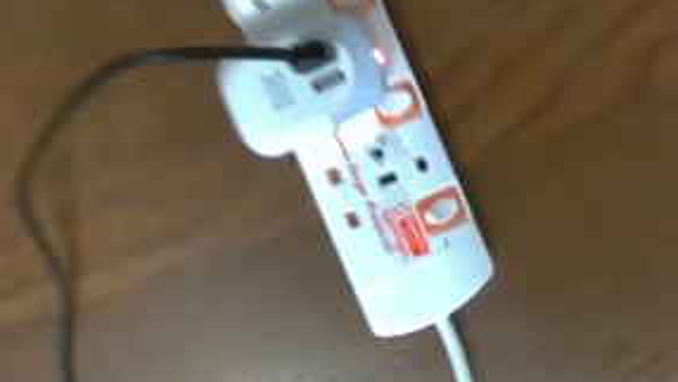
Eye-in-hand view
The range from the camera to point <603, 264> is 38 cm.
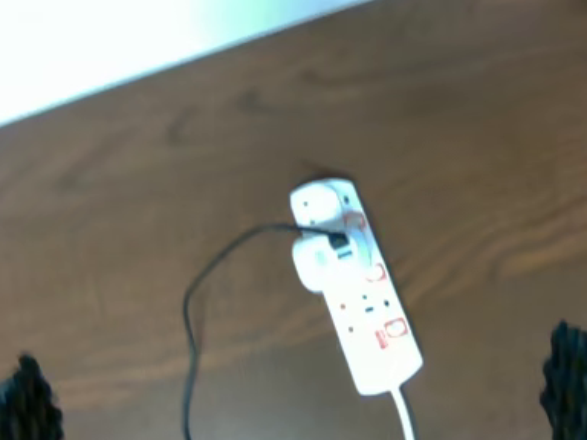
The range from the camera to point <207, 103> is 57 cm.
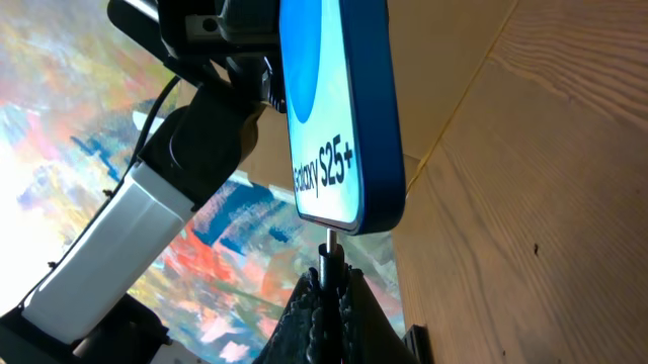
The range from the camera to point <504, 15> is 62 cm.
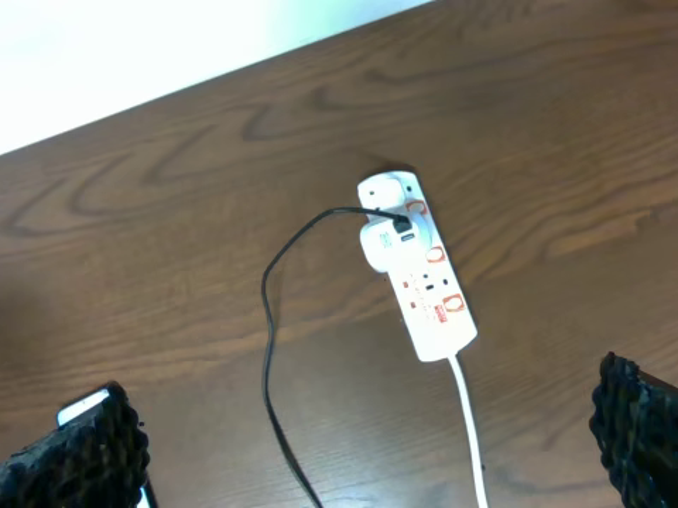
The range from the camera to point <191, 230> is 55 cm.
